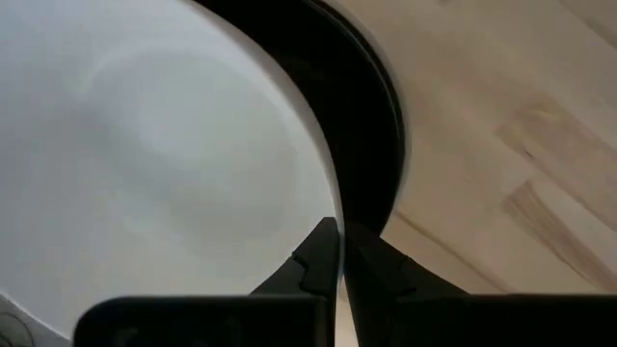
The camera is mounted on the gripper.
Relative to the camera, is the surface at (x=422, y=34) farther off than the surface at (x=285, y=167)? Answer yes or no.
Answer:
Yes.
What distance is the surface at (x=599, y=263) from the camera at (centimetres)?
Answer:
26.1
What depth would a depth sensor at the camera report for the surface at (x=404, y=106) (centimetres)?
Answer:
25.2
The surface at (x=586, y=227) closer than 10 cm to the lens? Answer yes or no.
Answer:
No.
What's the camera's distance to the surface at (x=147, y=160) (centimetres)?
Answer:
14.9
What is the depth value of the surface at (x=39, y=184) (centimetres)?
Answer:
14.2
